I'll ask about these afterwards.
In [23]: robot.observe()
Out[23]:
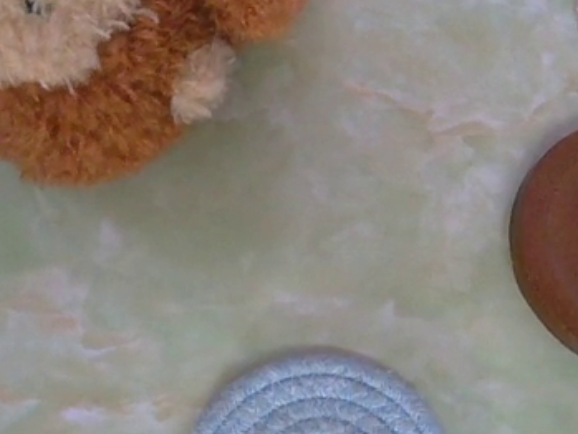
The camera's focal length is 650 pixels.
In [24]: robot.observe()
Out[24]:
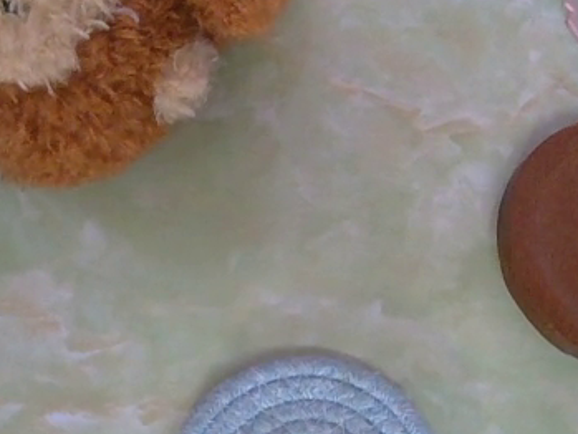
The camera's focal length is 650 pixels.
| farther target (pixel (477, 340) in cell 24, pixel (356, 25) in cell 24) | Pixel (356, 25) in cell 24 |
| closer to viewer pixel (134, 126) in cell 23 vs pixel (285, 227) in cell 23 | Pixel (134, 126) in cell 23 |
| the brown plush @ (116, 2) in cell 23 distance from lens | 20.6 centimetres |
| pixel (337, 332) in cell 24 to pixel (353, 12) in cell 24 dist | 14.8 centimetres |
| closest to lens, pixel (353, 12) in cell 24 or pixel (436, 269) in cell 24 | Pixel (436, 269) in cell 24 |
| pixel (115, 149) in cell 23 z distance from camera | 23.0 centimetres |
